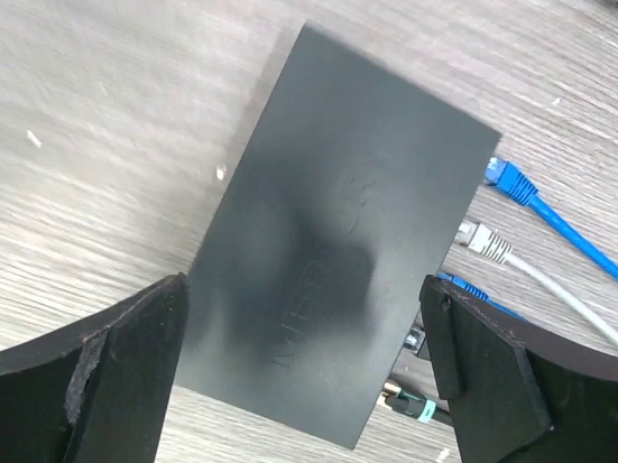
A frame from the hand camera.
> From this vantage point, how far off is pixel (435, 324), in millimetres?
138 mm
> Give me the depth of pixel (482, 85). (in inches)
8.5 in
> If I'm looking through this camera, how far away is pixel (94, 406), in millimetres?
86 mm
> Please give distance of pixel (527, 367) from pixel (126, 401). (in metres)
0.086 m
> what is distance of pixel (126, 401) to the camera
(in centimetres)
10.0 cm
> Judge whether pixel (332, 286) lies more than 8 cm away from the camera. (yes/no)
Yes
